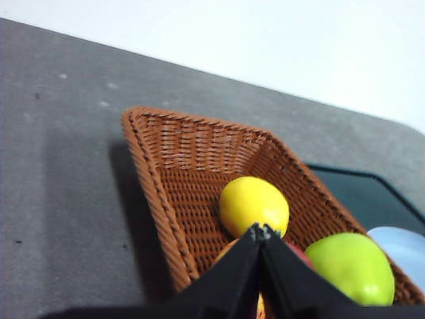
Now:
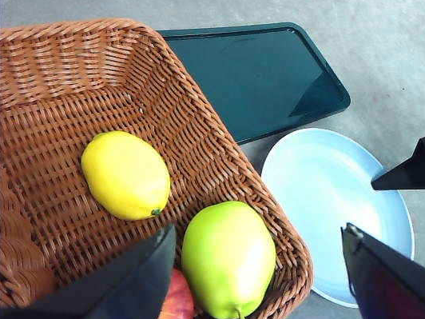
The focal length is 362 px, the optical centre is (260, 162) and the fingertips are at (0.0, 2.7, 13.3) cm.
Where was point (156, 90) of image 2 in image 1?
[273, 176]
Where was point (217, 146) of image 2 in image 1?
[326, 208]
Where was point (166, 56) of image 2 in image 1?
[285, 150]
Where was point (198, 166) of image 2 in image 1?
[308, 228]
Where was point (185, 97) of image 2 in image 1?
[298, 176]
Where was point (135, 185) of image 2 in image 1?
[263, 208]
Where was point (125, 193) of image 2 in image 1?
[255, 212]
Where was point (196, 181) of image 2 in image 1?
[305, 241]
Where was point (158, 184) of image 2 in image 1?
[282, 212]
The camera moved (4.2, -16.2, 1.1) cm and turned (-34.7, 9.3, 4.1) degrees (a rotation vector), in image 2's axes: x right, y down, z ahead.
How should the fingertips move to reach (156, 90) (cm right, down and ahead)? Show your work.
Match in image 1: (273, 176)
Lens distortion: small
Corrected for the turn = (273, 176) rotated by (34.7, -9.3, -4.1) degrees = (201, -69)
Disparity in y = -69 - 90 = -159 px
Pixels from centre = -69 - 162 = -231 px
Depth = (focal length · move down - pixels from centre · move ahead) / disparity = (362 · (-16.2) - (-231) · 1.1) / (-159) = (-5864.4 - (-254.1)) / (-159) = -5610.3 / (-159) = 35.3 cm
Right of the camera = (x - centre x) · depth / focal length = (156 - 260) · 35.3 / 362 = -10.1 cm
Down from the camera = (y - centre y) · depth / focal length = (90 - 162) · 35.3 / 362 = -7.0 cm
From the fingertips = (right, down, depth) - fingertips = (-10.1, -7.0, 35.3) - (0.0, 2.7, 13.3) = (-10.1, -9.7, 22.0) cm
Between the fingers? no
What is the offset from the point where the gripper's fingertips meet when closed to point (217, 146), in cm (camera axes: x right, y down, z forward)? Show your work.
Match in image 1: (326, 208)
Lens distortion: small
Corrected for the turn = (326, 208) rotated by (34.7, -9.3, -4.1) degrees = (264, -29)
Disparity in y = -29 - 146 = -175 px
Pixels from centre = -29 - 162 = -191 px
Depth = (focal length · move down - pixels from centre · move ahead) / disparity = (362 · (-16.2) - (-191) · 1.1) / (-175) = (-5864.4 - (-210.1)) / (-175) = -5654.3 / (-175) = 32.3 cm
Right of the camera = (x - centre x) · depth / focal length = (217 - 260) · 32.3 / 362 = -3.8 cm
Down from the camera = (y - centre y) · depth / focal length = (146 - 162) · 32.3 / 362 = -1.4 cm
From the fingertips = (right, down, depth) - fingertips = (-3.8, -1.4, 32.3) - (0.0, 2.7, 13.3) = (-3.8, -4.1, 19.0) cm
Between the fingers? no
